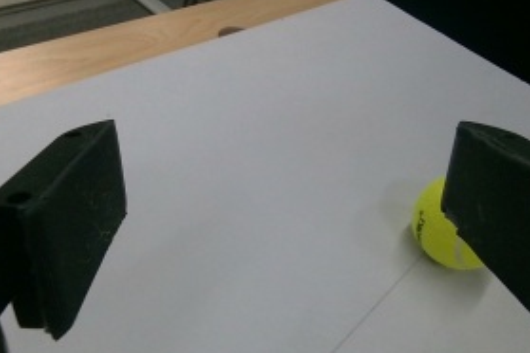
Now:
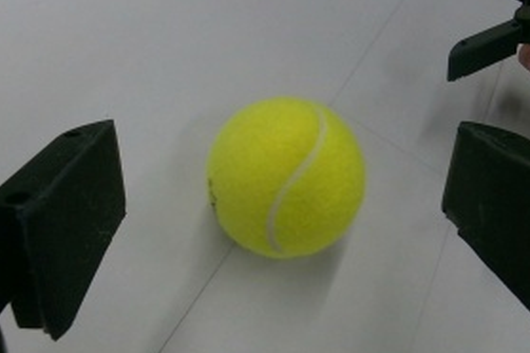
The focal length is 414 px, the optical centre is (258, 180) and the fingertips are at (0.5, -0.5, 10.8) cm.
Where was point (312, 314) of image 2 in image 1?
[463, 313]
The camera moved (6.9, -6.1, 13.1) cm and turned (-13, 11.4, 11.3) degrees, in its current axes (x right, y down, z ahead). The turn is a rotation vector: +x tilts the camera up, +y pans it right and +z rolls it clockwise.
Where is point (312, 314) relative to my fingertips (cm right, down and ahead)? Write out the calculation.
Same point in image 1: (463, 313)
Lens distortion: small
Without the rotation = (463, 313) rotated by (13, -11.4, -11.3) degrees = (374, 179)
Parallax in y = 179 - 314 = -135 px
Pixels from centre = 179 - 180 = -1 px
Depth = (focal length * move down - pixels from centre * move ahead) / parallax = (414 * (-6.1) - (-1) * 13.1) / (-135) = (-2525.4 - (-13.1)) / (-135) = -2512.3 / (-135) = 18.6 cm
Right of the camera = (x - centre x) * depth / focal length = (312 - 258) * 18.6 / 414 = 2.4 cm
Down from the camera = (y - centre y) * depth / focal length = (314 - 180) * 18.6 / 414 = 6.0 cm
From the fingertips = (right, down, depth) - fingertips = (2.4, 6.0, 18.6) - (0.5, -0.5, 10.8) = (1.9, 6.5, 7.8) cm
If I closed now, would that point be between the fingertips? no
